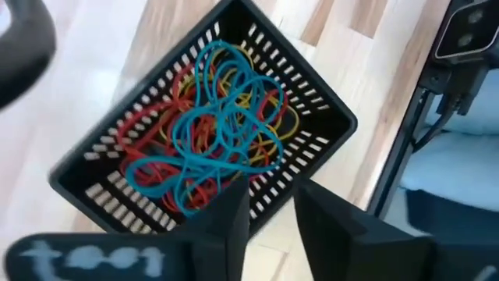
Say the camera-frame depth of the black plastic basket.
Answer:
Approximately 15.3cm.
